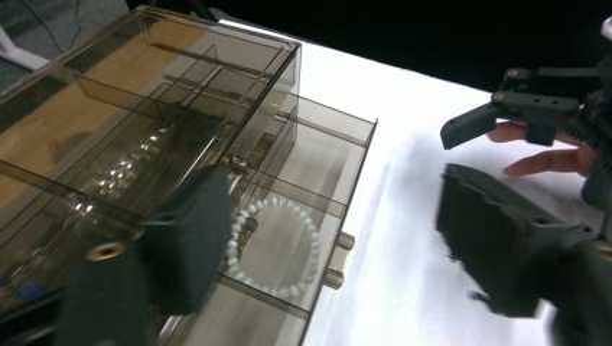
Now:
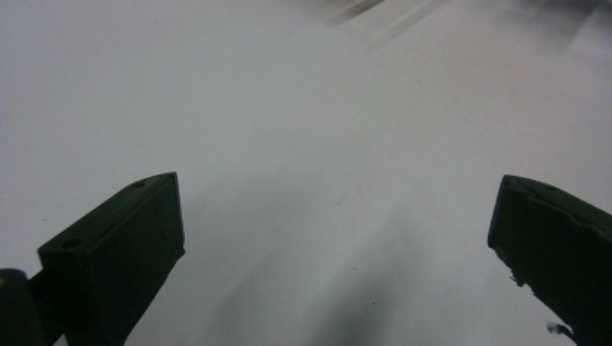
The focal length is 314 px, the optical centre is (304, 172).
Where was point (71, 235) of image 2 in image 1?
on the gripper
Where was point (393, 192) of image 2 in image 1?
out of view
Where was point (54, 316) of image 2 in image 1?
on the gripper
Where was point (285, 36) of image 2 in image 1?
out of view
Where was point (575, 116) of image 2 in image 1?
out of view
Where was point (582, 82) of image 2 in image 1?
out of view
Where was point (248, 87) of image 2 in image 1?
out of view
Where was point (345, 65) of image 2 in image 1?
out of view
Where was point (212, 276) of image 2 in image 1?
out of view
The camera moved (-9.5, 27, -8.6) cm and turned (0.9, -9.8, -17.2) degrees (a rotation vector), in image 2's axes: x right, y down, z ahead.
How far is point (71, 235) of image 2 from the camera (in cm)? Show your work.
In image 1: it moves with the camera, so can't triangulate
Depth: about 5.9 cm
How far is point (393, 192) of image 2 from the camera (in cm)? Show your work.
In image 1: out of view, so can't triangulate
Depth: about 15.8 cm
